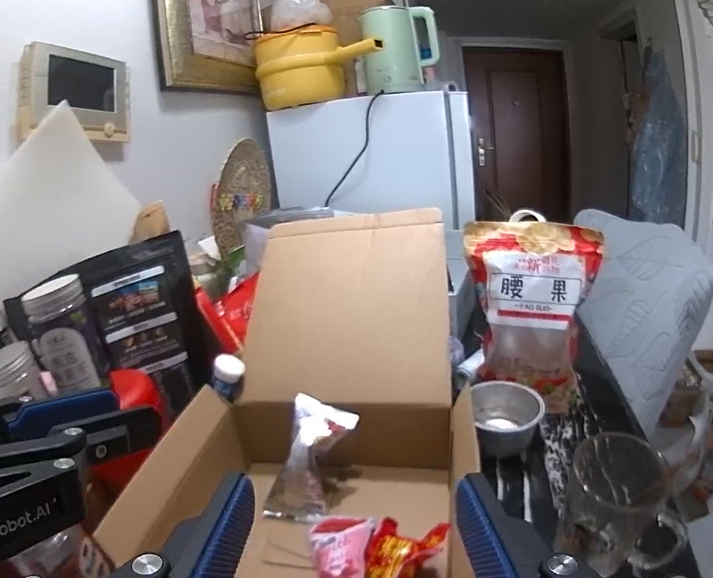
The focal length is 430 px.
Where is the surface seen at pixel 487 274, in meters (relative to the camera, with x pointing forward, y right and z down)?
(0.496, 0.157, -0.021)

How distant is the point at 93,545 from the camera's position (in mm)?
290

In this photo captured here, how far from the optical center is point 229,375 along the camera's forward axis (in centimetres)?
42.8

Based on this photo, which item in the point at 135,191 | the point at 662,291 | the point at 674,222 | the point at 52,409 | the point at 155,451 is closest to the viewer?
the point at 52,409

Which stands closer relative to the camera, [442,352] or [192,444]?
[192,444]

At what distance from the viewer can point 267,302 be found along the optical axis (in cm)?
50.1

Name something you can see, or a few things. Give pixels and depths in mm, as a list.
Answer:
- cardboard box (157, 503): 291 mm

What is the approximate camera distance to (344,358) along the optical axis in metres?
0.442

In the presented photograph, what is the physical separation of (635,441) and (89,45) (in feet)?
2.954

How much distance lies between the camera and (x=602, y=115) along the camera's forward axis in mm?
2741

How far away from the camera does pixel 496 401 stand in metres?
0.484

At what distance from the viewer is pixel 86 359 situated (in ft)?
1.058

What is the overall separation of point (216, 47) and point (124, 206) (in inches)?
19.69

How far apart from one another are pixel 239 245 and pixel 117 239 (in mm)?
228

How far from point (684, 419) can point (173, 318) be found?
176.3cm

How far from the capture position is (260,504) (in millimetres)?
397

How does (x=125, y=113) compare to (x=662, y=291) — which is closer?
(x=662, y=291)

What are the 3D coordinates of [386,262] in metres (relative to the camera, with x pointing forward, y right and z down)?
(0.499, 0.035, -0.032)
